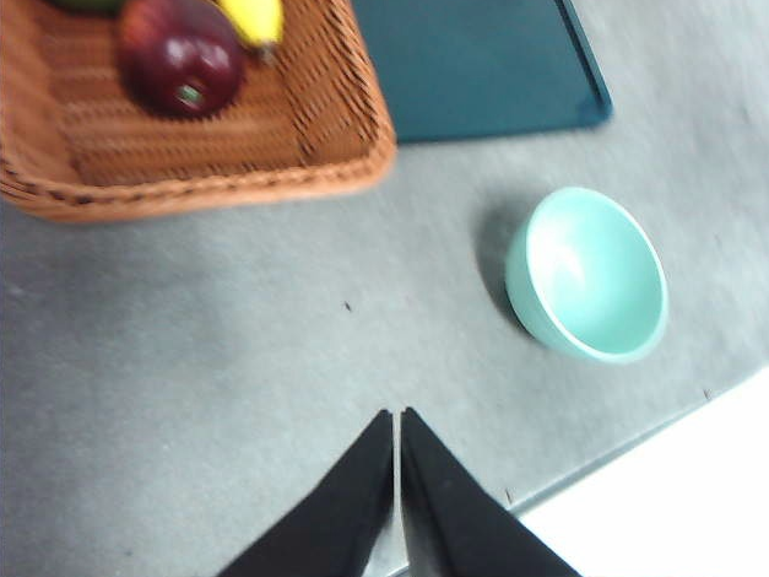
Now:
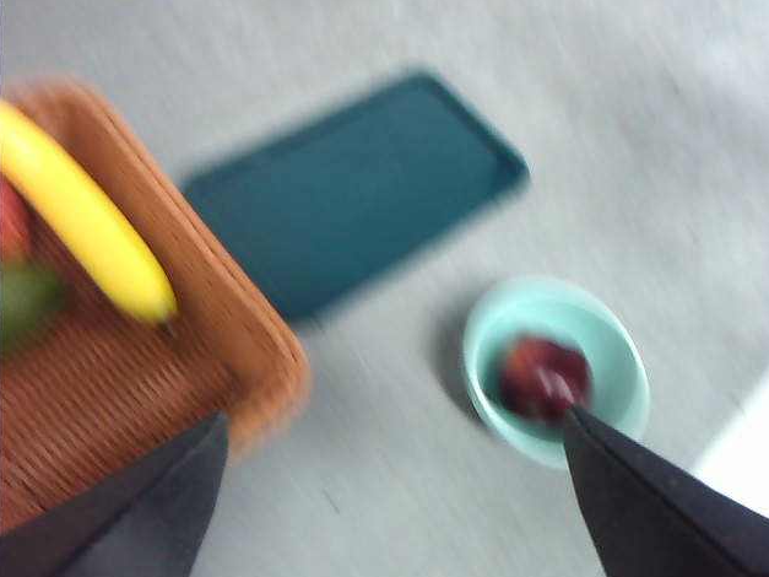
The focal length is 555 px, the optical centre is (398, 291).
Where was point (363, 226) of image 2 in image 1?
[456, 86]
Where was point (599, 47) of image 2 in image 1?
[698, 51]
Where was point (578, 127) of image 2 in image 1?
[660, 105]
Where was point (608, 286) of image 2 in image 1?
hidden
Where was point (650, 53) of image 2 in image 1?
[736, 79]
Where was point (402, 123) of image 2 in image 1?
[519, 18]
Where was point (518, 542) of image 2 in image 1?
[494, 412]
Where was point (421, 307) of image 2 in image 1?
[481, 182]
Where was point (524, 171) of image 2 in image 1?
[606, 115]
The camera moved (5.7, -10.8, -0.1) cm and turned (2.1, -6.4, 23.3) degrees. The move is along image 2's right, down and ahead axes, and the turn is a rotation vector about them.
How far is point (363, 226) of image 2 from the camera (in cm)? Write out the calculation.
In image 1: (456, 86)
Lens distortion: small
Corrected for the turn = (456, 86) rotated by (-2.1, 6.4, -23.3) degrees = (435, 88)
Disparity in y = 88 - 226 = -138 px
Pixels from centre = 88 - 291 = -203 px
Depth = (focal length × move down - pixels from centre × move ahead) / disparity = (555 × (-10.8) - (-203) × (-0.1)) / (-138) = (-5994 - 20.3) / (-138) = -6014.3 / (-138) = 43.6 cm
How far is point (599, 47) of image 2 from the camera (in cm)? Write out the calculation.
In image 1: (698, 51)
Lens distortion: small
Corrected for the turn = (698, 51) rotated by (-2.1, 6.4, -23.3) degrees = (651, -53)
Disparity in y = -53 - 47 = -100 px
Pixels from centre = -53 - 291 = -344 px
Depth = (focal length × move down - pixels from centre × move ahead) / disparity = (555 × (-10.8) - (-344) × (-0.1)) / (-100) = (-5994 - 34.4) / (-100) = -6028.4 / (-100) = 60.3 cm
